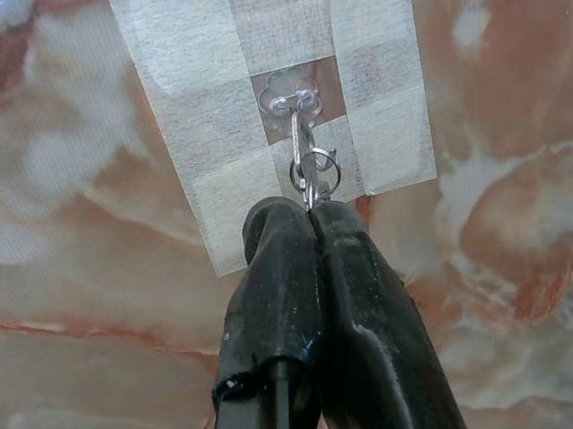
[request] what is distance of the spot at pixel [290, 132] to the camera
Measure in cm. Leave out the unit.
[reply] 12.5
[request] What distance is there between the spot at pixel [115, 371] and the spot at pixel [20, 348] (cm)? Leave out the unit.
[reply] 3.3
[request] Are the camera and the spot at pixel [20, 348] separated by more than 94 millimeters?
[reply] yes
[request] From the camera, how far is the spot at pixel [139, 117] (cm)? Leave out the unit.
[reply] 11.2
